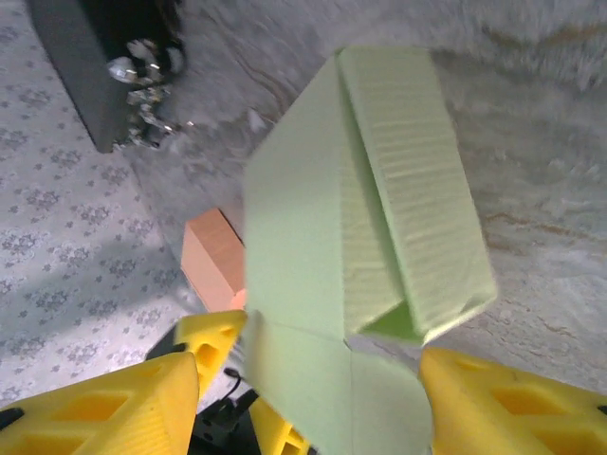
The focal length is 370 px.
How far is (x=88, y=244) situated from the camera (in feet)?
2.324

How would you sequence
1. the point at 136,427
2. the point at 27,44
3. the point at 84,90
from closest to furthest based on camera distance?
1. the point at 136,427
2. the point at 84,90
3. the point at 27,44

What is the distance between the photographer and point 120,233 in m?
0.739

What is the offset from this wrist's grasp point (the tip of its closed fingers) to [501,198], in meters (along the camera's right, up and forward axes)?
(0.086, 0.048, 0.069)

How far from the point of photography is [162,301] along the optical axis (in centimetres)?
77.8

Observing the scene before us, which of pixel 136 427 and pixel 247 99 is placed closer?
pixel 136 427

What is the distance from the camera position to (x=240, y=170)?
1.159 ft

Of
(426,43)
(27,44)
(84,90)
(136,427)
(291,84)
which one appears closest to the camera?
(136,427)

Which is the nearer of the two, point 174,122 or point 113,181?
point 174,122

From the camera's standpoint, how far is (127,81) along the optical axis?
31.7 centimetres

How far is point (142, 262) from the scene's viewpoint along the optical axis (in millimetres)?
759

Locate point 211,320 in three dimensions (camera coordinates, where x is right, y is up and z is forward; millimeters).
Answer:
(-50, -49, 197)

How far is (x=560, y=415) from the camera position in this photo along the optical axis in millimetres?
61

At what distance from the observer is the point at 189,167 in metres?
0.463

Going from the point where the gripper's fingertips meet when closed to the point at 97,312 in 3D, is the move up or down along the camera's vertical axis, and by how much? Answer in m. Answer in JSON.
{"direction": "down", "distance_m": 0.128}

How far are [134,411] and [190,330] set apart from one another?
129 mm

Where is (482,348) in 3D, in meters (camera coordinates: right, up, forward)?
(0.101, -0.069, 0.210)

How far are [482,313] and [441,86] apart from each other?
120 millimetres

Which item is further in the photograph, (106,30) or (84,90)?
(84,90)

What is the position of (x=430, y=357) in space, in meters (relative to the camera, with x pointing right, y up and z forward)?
(0.029, -0.030, 0.086)

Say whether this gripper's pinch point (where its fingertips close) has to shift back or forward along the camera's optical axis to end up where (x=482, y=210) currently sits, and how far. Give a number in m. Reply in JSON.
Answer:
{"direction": "forward", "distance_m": 0.079}

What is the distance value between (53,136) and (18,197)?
12.7 cm

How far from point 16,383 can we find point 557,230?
0.827 meters

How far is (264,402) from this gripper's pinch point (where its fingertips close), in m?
0.154

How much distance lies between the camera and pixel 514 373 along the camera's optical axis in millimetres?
75

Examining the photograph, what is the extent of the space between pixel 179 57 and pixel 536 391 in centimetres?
35.8

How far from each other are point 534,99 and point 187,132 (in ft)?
1.188
